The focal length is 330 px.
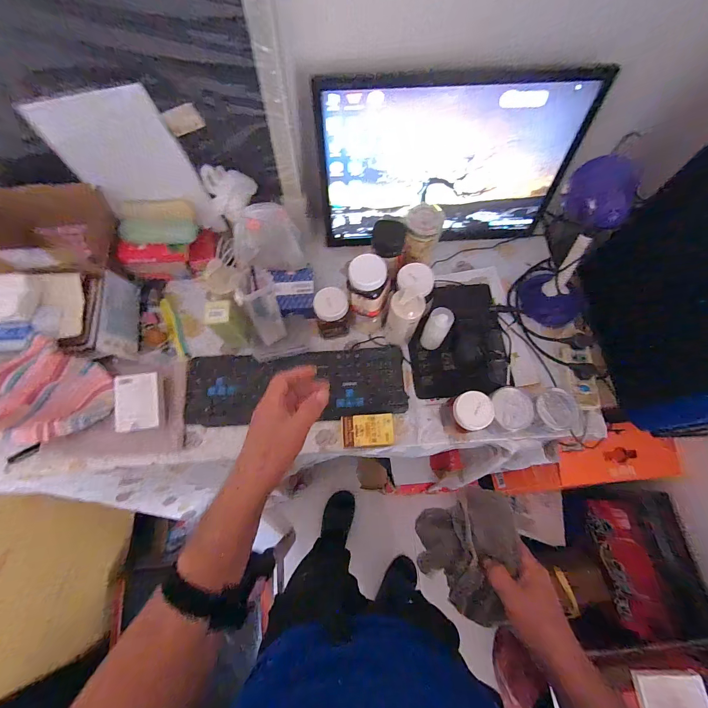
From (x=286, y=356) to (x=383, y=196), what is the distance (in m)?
0.400

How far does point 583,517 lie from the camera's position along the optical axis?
1.092 m

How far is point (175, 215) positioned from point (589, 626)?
1.663m

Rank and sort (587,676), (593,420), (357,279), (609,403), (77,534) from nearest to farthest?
(587,676) → (357,279) → (593,420) → (609,403) → (77,534)

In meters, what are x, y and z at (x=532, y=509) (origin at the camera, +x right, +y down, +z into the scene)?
(0.568, 0.495, 1.056)

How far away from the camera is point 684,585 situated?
86.7 cm

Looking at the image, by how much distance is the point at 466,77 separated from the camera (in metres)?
0.856

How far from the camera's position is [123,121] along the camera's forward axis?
0.630m

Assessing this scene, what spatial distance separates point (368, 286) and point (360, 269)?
31mm

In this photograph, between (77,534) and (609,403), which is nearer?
(609,403)

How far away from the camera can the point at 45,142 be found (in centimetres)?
60.5

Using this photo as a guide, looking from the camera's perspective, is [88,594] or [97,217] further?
[88,594]

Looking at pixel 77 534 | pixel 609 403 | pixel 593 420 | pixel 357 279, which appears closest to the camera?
pixel 357 279

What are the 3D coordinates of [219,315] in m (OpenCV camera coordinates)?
(-0.236, -0.067, 0.591)

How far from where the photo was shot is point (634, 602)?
0.959 metres

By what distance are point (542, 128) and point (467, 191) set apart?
160 mm

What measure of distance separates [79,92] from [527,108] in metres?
0.793

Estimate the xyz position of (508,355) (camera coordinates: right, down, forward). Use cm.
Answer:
(32.6, 0.3, 70.3)

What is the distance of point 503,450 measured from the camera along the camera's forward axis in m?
0.742

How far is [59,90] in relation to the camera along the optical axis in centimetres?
57.9

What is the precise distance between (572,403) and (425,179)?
1.733ft

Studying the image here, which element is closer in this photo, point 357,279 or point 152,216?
point 357,279

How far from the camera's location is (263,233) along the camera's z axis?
68.8 centimetres
